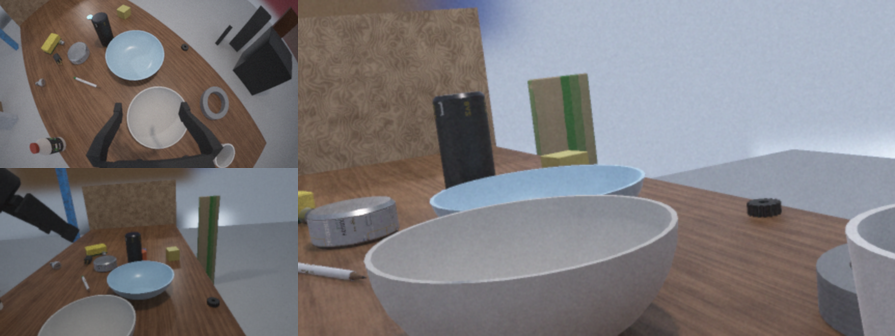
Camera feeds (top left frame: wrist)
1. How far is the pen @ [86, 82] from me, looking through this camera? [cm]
Approximately 38.1 cm.
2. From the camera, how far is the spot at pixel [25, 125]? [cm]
Maybe 106.2 cm.
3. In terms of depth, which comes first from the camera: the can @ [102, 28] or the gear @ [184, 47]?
The can is in front.
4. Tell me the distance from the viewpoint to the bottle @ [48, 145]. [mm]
The camera is 229 mm from the bottle @ [48, 145].
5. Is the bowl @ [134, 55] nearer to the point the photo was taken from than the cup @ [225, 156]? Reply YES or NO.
NO.
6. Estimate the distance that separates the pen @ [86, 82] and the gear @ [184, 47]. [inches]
roughly 15.1 in
